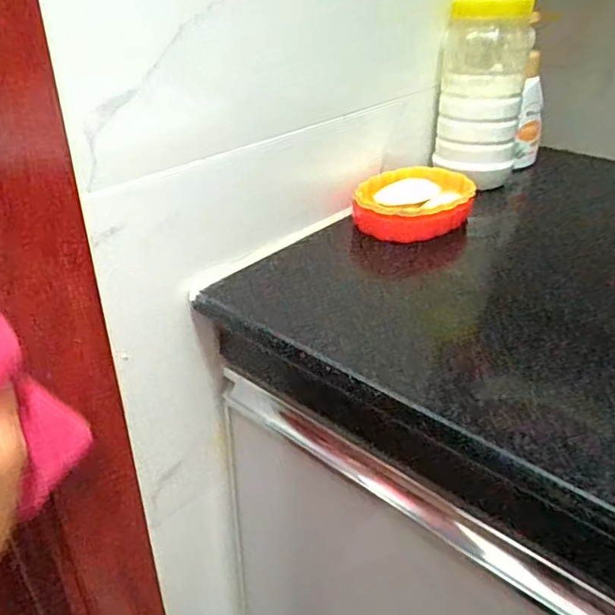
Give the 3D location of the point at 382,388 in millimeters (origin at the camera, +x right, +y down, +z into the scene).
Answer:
(41, 45, 328)

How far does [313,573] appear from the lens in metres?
0.875

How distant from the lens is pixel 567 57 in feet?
3.639

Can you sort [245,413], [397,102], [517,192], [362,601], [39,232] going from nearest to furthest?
[39,232] < [245,413] < [397,102] < [517,192] < [362,601]

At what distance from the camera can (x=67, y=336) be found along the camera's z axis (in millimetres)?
337

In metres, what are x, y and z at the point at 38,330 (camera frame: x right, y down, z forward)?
(-0.154, 0.013, 0.321)

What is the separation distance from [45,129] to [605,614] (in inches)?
15.11

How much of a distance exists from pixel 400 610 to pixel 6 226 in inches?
30.46

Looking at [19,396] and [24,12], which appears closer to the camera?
[24,12]

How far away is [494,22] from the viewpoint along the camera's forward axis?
507mm

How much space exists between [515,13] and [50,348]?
1.547 ft

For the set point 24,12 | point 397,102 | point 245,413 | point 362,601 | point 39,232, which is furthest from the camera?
point 362,601

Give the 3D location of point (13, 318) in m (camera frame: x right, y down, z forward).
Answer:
(-0.161, 0.006, 0.307)

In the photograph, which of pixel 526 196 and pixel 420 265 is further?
pixel 526 196

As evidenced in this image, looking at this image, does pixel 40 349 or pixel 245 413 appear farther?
pixel 245 413

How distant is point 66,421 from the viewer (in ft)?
1.101

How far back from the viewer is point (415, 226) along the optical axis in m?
0.469

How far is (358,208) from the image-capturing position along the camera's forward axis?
0.491m

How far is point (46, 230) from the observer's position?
30.1cm

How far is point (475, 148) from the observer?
58.7 centimetres

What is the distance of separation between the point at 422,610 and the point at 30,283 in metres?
0.737

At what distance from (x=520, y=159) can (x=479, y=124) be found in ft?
0.297

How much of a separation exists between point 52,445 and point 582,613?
0.306m
